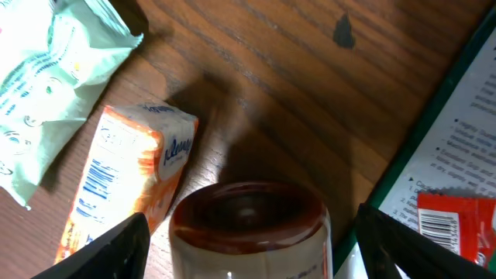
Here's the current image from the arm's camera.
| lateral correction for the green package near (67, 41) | left |
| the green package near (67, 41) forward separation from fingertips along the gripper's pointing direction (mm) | 51 |
